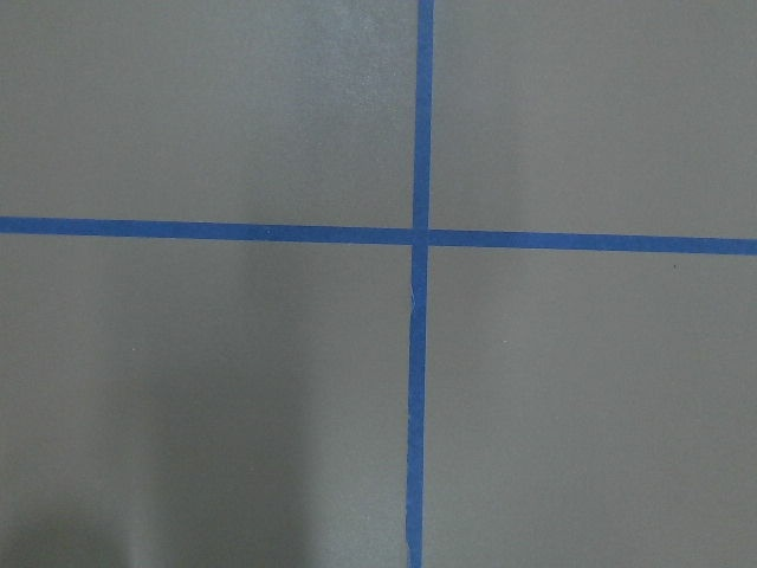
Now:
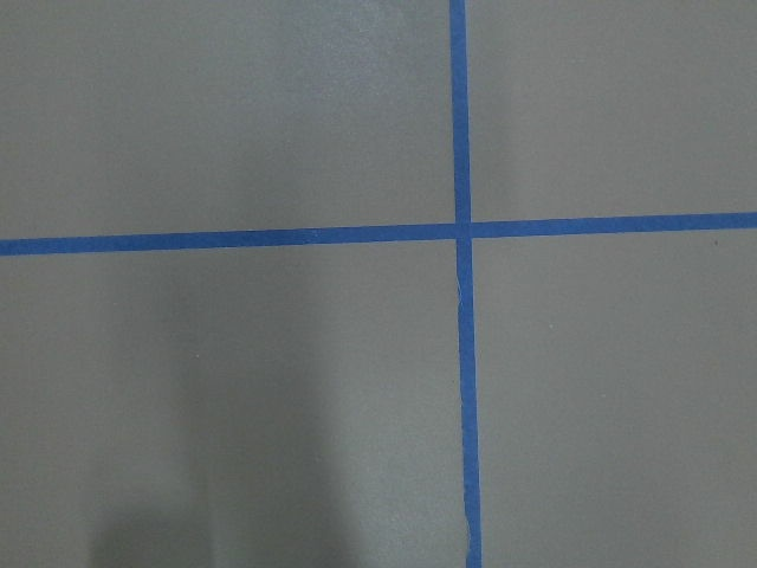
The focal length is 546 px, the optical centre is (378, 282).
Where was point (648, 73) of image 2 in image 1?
[612, 94]
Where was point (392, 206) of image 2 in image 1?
[348, 207]
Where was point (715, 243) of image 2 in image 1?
[674, 266]
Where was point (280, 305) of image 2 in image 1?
[226, 302]
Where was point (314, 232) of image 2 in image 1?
[266, 229]
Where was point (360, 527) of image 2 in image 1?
[292, 545]
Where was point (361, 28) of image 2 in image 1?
[329, 30]
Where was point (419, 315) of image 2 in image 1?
[370, 321]
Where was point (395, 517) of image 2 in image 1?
[331, 537]
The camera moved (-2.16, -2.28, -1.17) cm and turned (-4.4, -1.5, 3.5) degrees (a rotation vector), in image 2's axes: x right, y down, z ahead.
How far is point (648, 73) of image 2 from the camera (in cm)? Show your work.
Match in image 1: (612, 94)
Lens distortion: small
Corrected for the turn = (612, 94) rotated by (4.4, 1.5, -3.5) degrees = (623, 28)
Parallax in y = 28 - 73 = -45 px
Pixels from centre = 28 - 282 = -254 px
Depth = (focal length * move down - pixels from centre * move ahead) / parallax = (546 * (-2.28) - (-254) * (-1.17)) / (-45) = (-1244.88 - 297.18) / (-45) = -1542.06 / (-45) = 34.3 cm
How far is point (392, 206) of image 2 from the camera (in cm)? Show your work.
Match in image 1: (348, 207)
Lens distortion: small
Corrected for the turn = (348, 207) rotated by (4.4, 1.5, -3.5) degrees = (356, 165)
Parallax in y = 165 - 206 = -41 px
Pixels from centre = 165 - 282 = -117 px
Depth = (focal length * move down - pixels from centre * move ahead) / parallax = (546 * (-2.28) - (-117) * (-1.17)) / (-41) = (-1244.88 - 136.89) / (-41) = -1381.77 / (-41) = 33.7 cm
